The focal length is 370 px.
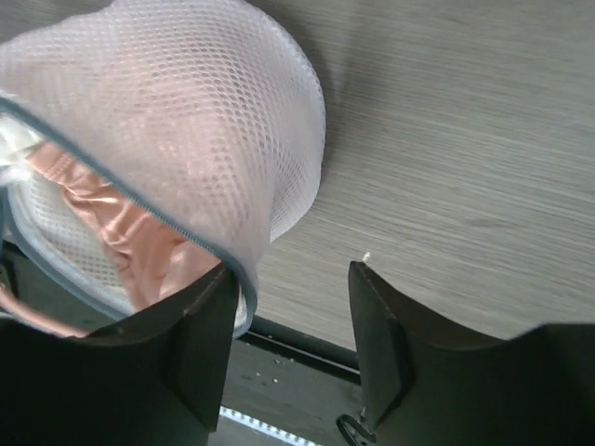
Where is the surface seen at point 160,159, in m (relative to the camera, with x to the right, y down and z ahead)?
(-0.051, -0.023, 0.133)

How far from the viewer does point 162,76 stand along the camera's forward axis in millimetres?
150

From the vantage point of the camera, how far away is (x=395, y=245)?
0.856ft

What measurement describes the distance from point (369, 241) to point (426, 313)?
17.7 cm

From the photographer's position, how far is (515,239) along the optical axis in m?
0.234

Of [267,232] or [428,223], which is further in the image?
[428,223]

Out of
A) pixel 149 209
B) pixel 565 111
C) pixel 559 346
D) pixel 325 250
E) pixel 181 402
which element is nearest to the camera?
pixel 559 346

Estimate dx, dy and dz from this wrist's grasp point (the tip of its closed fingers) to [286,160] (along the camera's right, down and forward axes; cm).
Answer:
(-0.3, -4.8, 2.8)

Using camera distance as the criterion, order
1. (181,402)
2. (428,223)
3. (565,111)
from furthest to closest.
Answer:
1. (428,223)
2. (565,111)
3. (181,402)

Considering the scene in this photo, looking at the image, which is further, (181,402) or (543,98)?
(543,98)

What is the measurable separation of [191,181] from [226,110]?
0.124 feet

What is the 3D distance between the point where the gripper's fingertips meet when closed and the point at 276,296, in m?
0.172

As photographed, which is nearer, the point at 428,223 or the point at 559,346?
the point at 559,346

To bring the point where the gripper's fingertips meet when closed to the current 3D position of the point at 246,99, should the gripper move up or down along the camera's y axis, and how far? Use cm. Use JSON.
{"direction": "up", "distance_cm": 7.2}

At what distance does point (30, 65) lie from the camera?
0.131 meters

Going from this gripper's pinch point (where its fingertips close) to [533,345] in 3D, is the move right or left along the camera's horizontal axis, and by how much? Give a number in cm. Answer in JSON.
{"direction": "right", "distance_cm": 2.6}

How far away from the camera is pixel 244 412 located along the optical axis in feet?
1.312

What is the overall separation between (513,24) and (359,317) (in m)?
0.175

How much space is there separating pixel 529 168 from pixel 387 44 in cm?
11.1

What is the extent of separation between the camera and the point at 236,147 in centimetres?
14.8

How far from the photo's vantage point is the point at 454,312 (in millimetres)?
271

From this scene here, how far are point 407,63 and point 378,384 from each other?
182mm

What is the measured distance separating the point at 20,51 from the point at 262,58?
0.097m

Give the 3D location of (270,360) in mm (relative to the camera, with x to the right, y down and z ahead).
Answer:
(-28, 134, 353)

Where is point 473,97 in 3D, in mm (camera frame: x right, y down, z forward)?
(100, -71, 206)

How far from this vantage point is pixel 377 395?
3.61 inches

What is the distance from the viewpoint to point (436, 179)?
0.232 m
